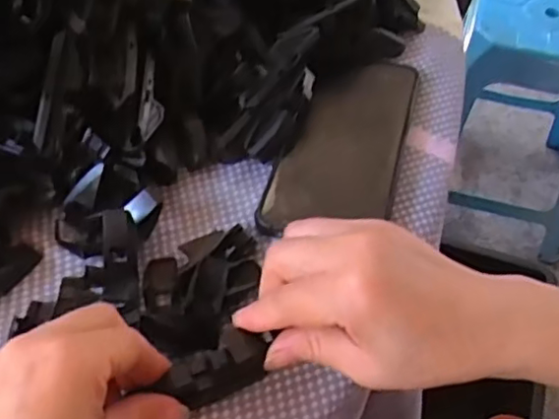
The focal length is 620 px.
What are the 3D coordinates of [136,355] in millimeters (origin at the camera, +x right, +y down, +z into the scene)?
(-60, 62, 265)

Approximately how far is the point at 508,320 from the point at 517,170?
3.313ft

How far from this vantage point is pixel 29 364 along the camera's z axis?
0.234m

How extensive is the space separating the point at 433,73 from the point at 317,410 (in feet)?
0.815

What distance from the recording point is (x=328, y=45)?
1.354 feet

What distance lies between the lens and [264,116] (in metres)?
0.389

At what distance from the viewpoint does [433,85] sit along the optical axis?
0.429 metres

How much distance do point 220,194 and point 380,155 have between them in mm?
100

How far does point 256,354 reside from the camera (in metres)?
0.305

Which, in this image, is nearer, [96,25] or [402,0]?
[96,25]

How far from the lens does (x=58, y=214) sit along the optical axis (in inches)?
14.19

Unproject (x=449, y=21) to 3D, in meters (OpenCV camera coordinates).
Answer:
(0.128, -0.142, 0.468)

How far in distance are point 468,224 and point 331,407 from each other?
0.933 metres

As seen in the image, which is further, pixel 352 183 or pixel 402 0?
pixel 402 0

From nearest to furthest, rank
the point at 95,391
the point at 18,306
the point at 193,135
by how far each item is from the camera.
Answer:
1. the point at 95,391
2. the point at 18,306
3. the point at 193,135

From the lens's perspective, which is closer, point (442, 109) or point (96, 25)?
point (96, 25)

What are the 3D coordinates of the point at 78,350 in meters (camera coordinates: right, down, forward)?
(-0.077, 0.054, 0.241)

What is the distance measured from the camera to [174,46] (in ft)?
1.255

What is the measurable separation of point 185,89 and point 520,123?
39.72 inches

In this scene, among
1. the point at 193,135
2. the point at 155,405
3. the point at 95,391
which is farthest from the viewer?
the point at 193,135

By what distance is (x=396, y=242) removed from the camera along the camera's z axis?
0.283 m

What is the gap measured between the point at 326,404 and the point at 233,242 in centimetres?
10.1

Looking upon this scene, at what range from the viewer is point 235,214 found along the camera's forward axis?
0.373 m
